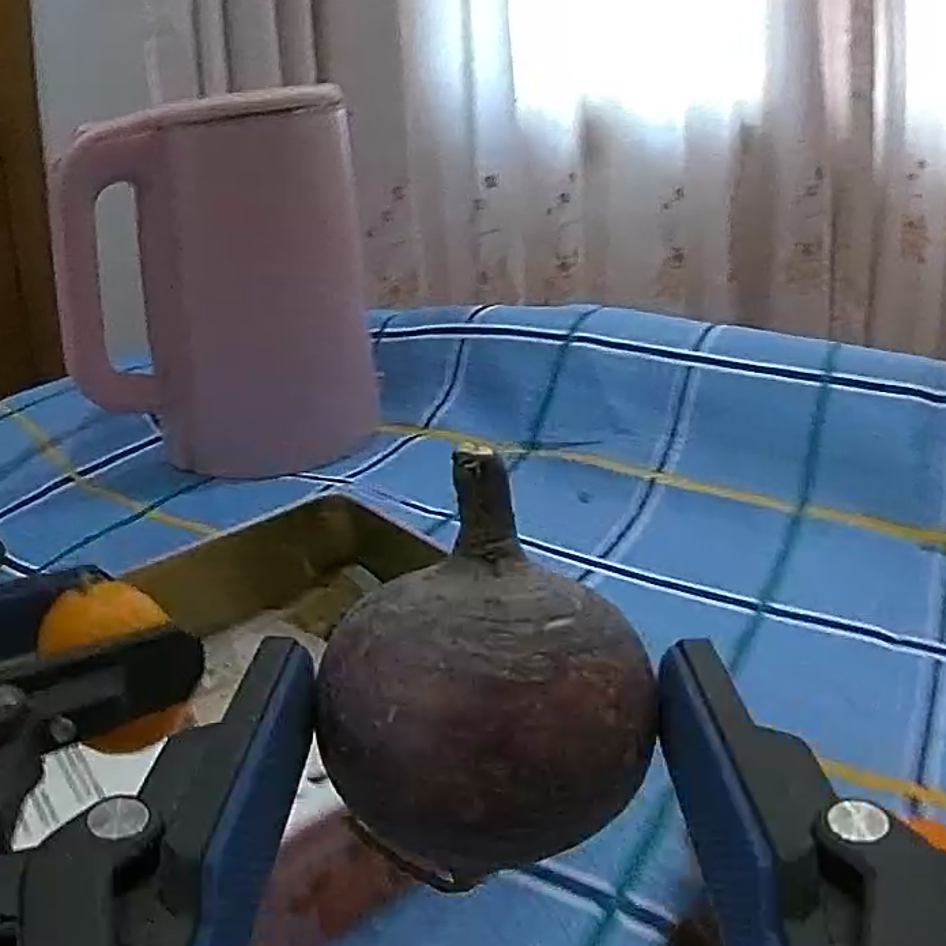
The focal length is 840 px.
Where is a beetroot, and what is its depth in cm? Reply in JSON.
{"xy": [489, 704], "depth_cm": 10.1}
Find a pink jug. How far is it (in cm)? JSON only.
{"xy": [248, 213], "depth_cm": 42.3}
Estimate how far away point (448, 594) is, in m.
0.11
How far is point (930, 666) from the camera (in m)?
0.28
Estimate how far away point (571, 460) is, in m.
0.45
